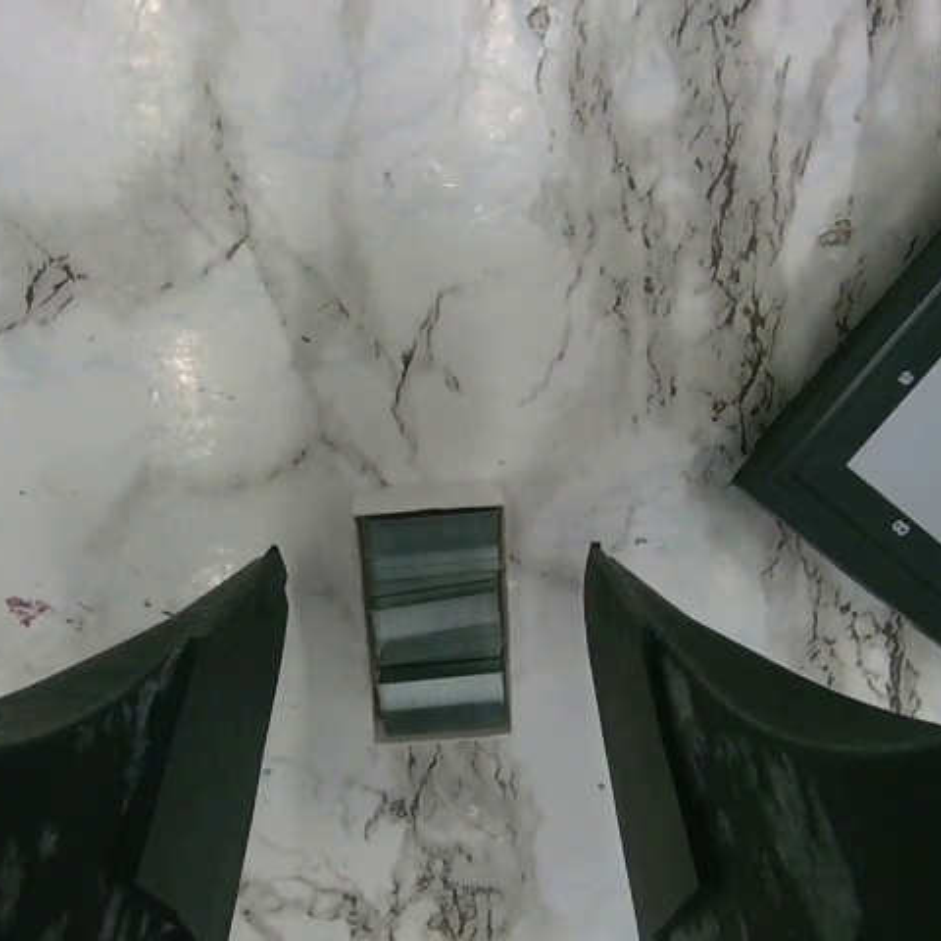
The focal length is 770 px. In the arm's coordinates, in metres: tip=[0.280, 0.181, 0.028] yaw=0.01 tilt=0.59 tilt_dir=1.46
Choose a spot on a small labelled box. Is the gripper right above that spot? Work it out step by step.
Small labelled box: at (430, 538)
Spot straight below the gripper: (431, 569)
Offset right in the image ≈ 0.000 m
Offset up in the image ≈ 0.007 m
Image right, in the arm's axes = (cos(yaw), sin(yaw)) = (cos(0.01), sin(0.01)) = (1.000, 0.010)
Image up, in the arm's axes = (-sin(yaw), cos(yaw)) = (-0.010, 1.000)
Move = offset right · image right + offset up · image up = 0.000 · (1.000, 0.010) + 0.007 · (-0.010, 1.000) = (0.000, 0.007) m
New position = tip + move = (0.280, 0.181) + (0.000, 0.007) = (0.280, 0.188) m
Length of the move = √(0.000² + 0.007²) = 0.007 m
Lined up (within 0.02 m)? 0.007 < 0.02, so yes
